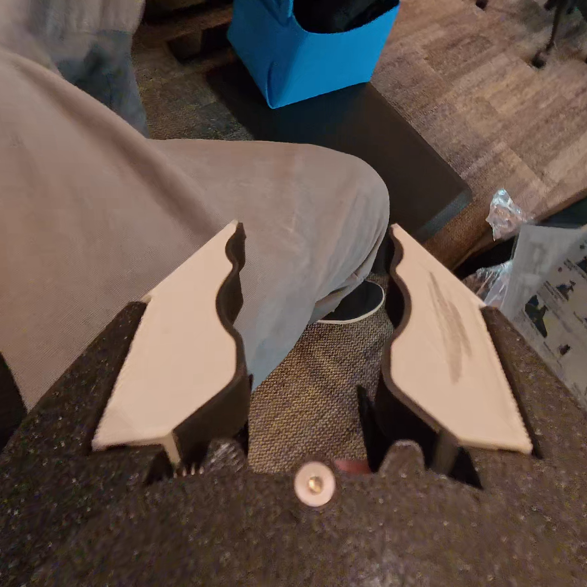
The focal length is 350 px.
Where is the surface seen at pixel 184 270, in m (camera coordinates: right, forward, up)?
(-0.032, 0.106, 0.008)

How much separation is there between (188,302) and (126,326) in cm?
1.5

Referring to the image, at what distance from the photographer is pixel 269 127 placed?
97.9 centimetres

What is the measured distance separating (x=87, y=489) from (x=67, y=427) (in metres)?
0.014

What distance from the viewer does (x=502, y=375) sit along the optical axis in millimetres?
72

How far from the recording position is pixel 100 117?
21.4 cm

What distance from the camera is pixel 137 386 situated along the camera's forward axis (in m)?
0.074

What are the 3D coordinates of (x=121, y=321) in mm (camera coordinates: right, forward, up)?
(-41, 89, -6)

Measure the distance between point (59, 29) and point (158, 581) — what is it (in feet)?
1.255

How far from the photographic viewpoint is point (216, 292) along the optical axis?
9.7 cm

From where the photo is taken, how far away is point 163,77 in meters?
0.968

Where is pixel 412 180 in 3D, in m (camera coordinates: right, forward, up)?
(0.380, 1.039, 0.364)

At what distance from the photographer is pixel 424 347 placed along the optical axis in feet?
0.259

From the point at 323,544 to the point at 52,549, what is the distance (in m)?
0.037

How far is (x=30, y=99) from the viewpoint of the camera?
20.7 cm

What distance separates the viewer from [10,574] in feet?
0.171
